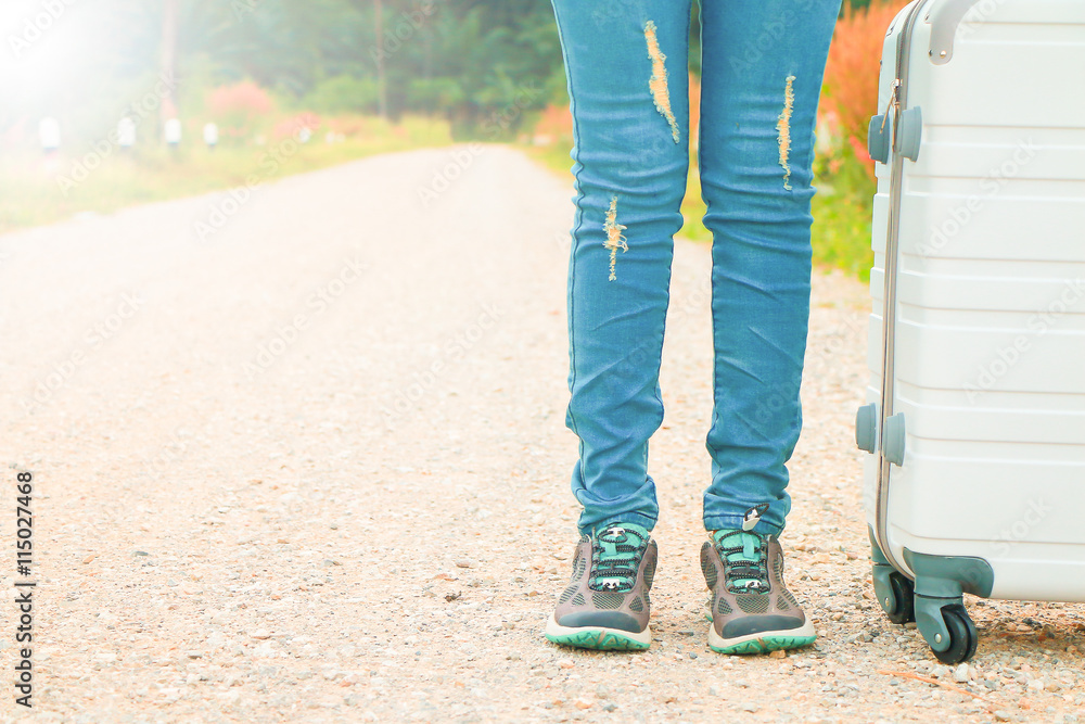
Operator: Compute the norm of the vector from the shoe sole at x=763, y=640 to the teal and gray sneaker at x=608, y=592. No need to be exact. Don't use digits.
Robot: fourteen centimetres
